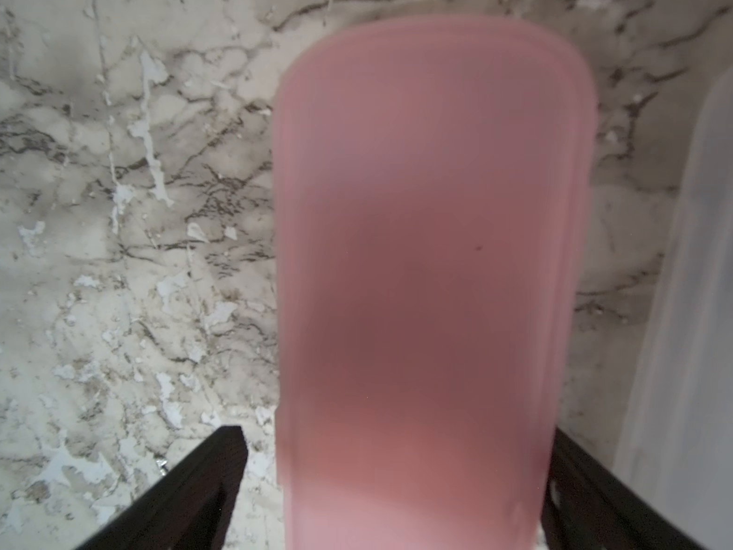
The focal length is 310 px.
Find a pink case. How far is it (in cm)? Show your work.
Location: (438, 362)
Endpoints: (277, 282), (575, 282)
Size in the image = 575 − 277 = 298 px
Physical size ≈ 9.0 cm
Depth = focal length × physical size ÷ size in the image = 310 × 9.0 ÷ 298 = 9.4 cm
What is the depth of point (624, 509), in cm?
6.5
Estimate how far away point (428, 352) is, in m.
0.096
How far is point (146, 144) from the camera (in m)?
0.106
